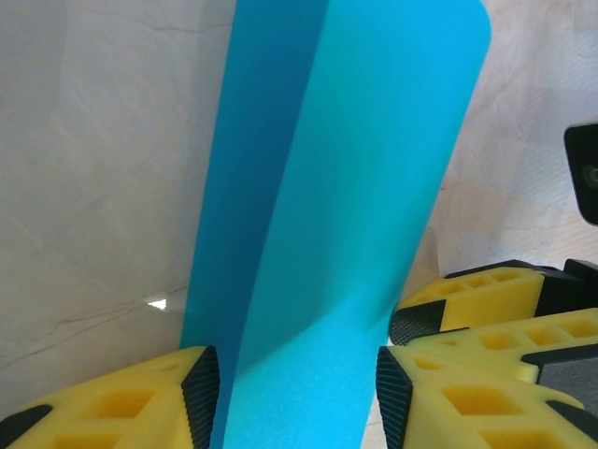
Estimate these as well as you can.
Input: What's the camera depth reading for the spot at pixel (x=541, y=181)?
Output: 22.2 cm
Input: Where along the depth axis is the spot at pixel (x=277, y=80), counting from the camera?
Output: 7.4 cm
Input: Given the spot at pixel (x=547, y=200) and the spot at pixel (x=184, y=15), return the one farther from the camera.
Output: The spot at pixel (x=547, y=200)
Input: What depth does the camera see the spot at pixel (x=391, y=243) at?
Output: 12.3 cm
